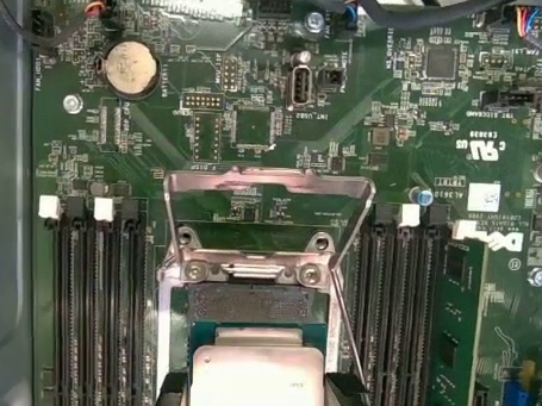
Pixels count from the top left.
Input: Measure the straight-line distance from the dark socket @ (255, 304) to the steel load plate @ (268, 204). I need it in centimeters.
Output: 5.2
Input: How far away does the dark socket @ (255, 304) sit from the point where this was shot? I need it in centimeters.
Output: 15.7
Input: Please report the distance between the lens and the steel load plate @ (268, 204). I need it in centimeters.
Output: 19.7
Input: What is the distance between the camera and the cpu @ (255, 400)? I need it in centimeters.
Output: 15.1
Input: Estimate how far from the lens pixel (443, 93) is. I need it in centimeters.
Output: 20.0
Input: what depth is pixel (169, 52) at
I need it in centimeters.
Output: 18.8
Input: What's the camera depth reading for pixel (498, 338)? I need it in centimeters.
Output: 21.2
